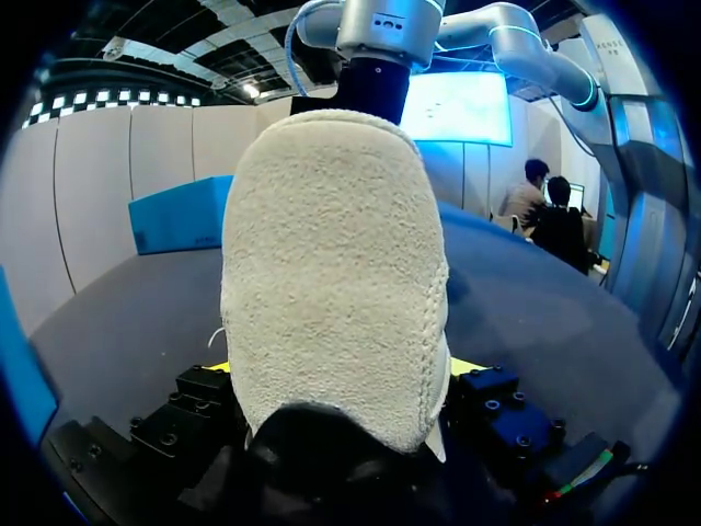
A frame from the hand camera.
The real-world distance between the spot at column 175, row 375 and the spot at column 468, row 186 is approximately 7.6 feet.
The spot at column 475, row 332 appears at a camera distance of 0.5 feet.
Seen from the camera, the spot at column 473, row 179 lies at a depth of 6.0 feet.
